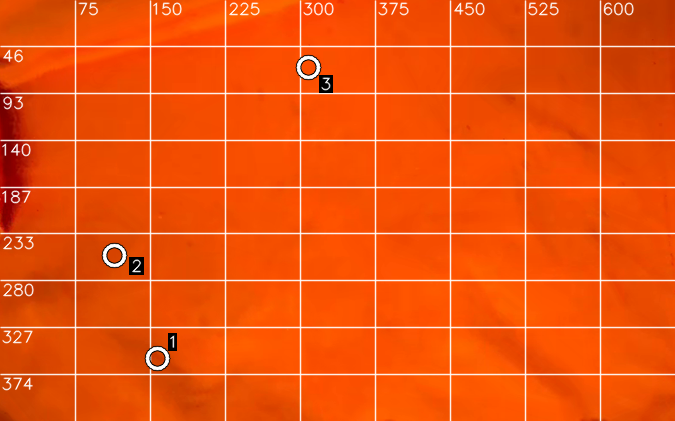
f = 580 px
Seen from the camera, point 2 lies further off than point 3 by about 72 mm.
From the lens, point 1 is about 296 mm away.
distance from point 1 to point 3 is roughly 145 mm
